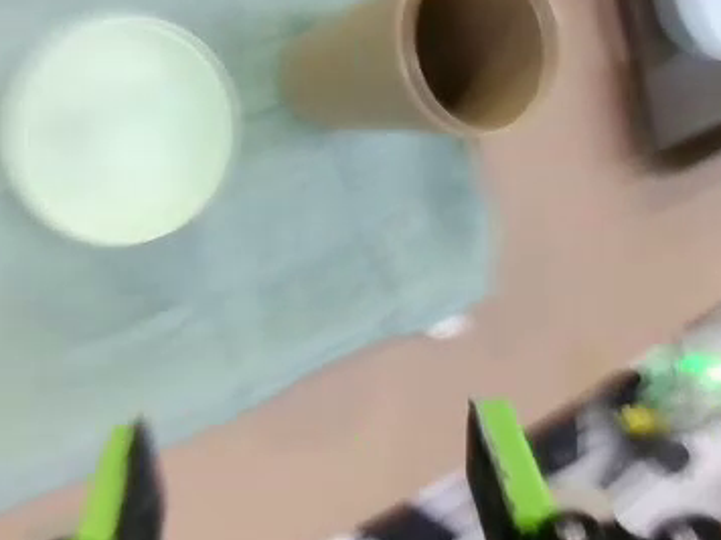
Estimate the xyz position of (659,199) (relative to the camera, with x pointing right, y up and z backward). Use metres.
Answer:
(0.266, 0.060, -0.617)

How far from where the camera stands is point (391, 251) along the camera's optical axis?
0.48 meters

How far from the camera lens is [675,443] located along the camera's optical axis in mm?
834

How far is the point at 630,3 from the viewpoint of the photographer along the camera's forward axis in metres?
0.56

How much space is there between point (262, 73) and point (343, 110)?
0.08 metres

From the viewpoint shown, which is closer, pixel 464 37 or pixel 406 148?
pixel 464 37

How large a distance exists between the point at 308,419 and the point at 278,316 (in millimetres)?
84

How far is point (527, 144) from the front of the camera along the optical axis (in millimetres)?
539

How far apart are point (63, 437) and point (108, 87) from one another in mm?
199

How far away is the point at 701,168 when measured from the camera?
2.106ft

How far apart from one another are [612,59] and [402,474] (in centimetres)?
37.3

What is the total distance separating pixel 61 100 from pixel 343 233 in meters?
0.20

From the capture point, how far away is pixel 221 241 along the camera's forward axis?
1.426 feet

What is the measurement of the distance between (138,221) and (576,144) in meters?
0.35

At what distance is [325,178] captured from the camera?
459 mm

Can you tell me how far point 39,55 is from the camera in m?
0.37

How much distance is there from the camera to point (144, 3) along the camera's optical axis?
392mm

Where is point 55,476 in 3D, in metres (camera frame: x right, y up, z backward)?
(-0.183, -0.127, -0.408)

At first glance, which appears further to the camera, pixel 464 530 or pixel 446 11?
pixel 464 530

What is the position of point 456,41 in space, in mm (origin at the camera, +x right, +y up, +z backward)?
(52, 124, -383)

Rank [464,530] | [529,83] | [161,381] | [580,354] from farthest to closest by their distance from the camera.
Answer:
[464,530]
[580,354]
[161,381]
[529,83]

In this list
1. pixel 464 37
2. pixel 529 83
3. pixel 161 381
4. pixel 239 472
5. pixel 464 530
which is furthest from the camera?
pixel 464 530
